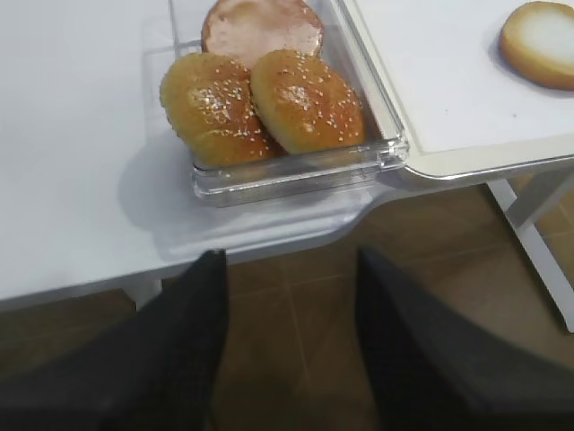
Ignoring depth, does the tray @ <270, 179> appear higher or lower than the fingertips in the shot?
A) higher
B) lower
A
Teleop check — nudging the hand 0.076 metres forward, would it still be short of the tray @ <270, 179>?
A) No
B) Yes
B
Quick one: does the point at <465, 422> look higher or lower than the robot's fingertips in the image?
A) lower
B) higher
A
